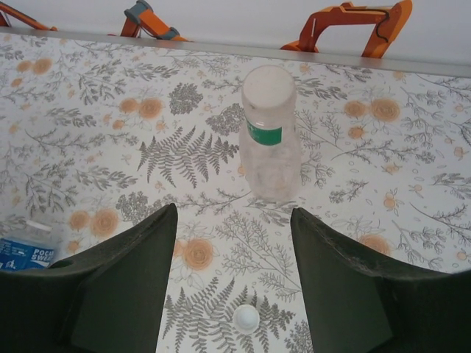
**Question:** How wide is the white bottle cap @ 246,319 where the fingers would close on it?
**Answer:** 3.1cm.

